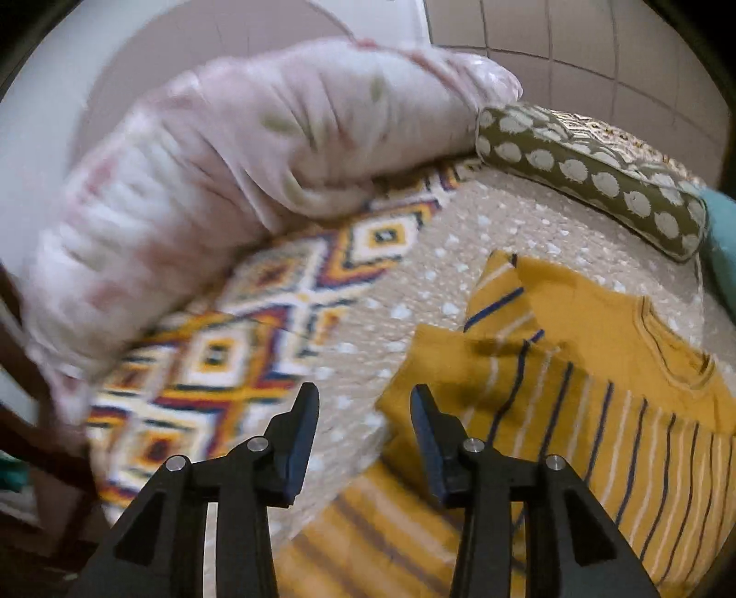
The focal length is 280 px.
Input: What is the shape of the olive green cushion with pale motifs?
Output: The cushion is shaped like a long cylinder.
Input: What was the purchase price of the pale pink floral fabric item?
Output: The photo cannot show its price.
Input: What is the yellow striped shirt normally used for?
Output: Wearing as clothing.
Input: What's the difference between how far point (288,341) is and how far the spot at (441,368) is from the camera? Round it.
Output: 9 centimetres
